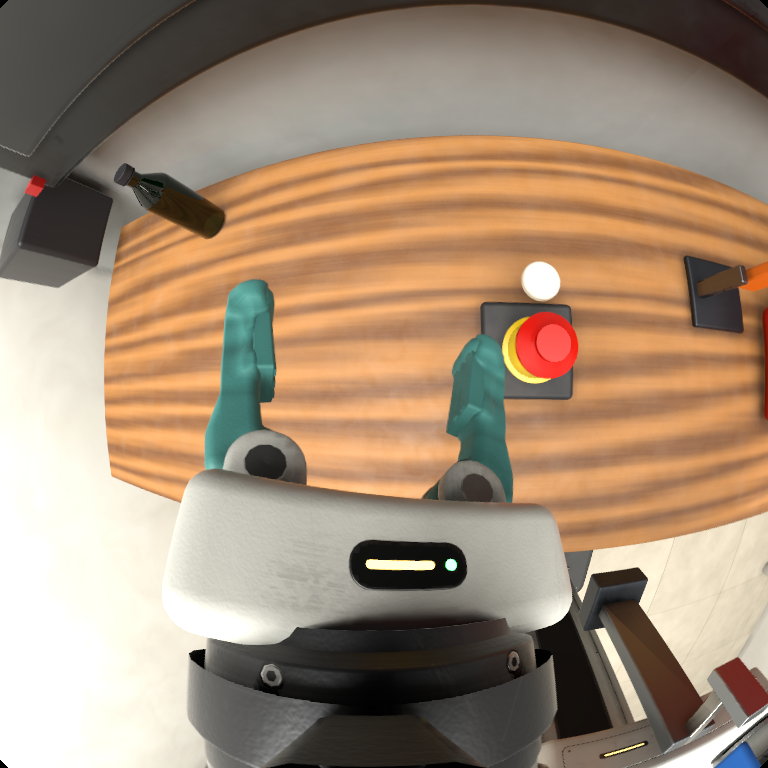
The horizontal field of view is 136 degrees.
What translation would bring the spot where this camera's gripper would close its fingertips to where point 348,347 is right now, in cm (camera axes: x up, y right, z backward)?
(2.7, -4.2, -30.5)

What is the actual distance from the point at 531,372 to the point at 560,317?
0.065 m

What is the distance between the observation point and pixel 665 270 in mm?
323

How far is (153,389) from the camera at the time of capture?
1.687 ft

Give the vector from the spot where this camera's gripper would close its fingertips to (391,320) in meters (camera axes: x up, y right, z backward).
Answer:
(0.061, 0.015, -0.291)

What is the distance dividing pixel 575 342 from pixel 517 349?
0.208ft

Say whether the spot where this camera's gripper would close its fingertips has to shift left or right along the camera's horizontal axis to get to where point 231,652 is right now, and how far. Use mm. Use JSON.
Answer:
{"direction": "left", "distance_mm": 16}

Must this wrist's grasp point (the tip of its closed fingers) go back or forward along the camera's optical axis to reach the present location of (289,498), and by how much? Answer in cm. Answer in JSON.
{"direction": "back", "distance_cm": 7.6}

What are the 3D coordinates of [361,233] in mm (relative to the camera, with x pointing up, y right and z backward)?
(210, -31, -419)

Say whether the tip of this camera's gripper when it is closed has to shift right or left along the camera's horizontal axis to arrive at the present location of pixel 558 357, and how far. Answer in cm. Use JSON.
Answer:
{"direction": "right", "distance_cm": 17.1}

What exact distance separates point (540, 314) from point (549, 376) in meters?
0.063

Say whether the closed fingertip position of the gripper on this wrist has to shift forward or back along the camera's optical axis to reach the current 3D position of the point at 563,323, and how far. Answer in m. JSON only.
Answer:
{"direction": "forward", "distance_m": 0.166}

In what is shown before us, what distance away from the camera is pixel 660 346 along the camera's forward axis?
1.085 feet

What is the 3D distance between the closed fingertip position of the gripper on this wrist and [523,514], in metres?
0.087

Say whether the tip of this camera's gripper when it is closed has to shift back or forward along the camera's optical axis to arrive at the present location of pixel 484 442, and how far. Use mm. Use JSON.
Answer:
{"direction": "back", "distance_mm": 32}

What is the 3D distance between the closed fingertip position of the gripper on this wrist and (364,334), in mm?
303

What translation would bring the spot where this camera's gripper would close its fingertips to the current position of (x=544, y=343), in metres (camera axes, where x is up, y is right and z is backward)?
(0.017, 0.157, -0.158)

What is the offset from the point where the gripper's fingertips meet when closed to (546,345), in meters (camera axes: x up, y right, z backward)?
(0.015, 0.159, -0.158)

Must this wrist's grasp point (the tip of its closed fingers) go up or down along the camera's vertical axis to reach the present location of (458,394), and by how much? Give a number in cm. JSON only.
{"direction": "down", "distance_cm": 2.5}

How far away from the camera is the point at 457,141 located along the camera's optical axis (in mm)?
384
